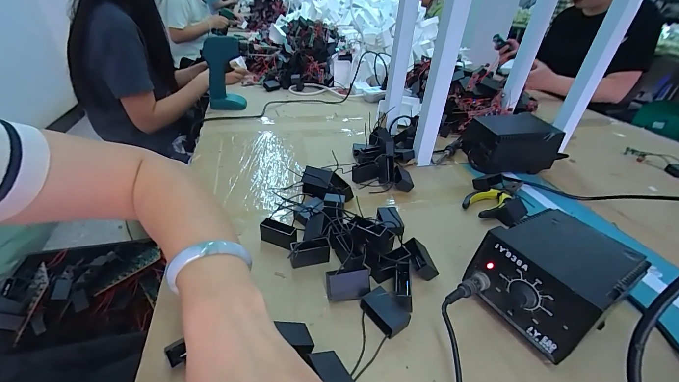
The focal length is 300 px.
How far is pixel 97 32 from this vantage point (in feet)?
2.59

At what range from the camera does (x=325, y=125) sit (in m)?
0.76

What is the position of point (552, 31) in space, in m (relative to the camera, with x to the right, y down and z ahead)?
(0.903, -0.678, 1.276)

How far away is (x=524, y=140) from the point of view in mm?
572

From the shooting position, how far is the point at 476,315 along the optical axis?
34.3 centimetres

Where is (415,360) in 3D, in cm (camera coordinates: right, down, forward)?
(7.5, 16.6, 29.5)

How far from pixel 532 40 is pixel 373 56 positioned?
0.47 meters

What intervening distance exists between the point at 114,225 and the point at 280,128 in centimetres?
123.6

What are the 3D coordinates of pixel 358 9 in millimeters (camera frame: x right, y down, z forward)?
(80, -749, 1239)

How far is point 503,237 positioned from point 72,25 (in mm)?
1158

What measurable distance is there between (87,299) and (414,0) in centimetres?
105.4

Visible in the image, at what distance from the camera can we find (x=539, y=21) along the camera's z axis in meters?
0.68

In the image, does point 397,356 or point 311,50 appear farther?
point 311,50

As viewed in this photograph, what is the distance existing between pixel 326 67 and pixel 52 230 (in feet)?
4.91

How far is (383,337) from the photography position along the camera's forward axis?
1.016 ft

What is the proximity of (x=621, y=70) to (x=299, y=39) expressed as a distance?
3.730ft

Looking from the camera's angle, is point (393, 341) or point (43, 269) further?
point (43, 269)

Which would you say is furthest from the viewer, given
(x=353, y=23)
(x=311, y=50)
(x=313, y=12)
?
(x=313, y=12)

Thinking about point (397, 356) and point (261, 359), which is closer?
point (261, 359)

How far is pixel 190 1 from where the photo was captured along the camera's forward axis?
1795 millimetres

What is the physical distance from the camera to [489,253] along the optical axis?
32.8 cm

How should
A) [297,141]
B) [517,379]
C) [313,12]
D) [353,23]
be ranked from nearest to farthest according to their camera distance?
[517,379] < [297,141] < [353,23] < [313,12]

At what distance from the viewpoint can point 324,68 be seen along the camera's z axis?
1.00 metres
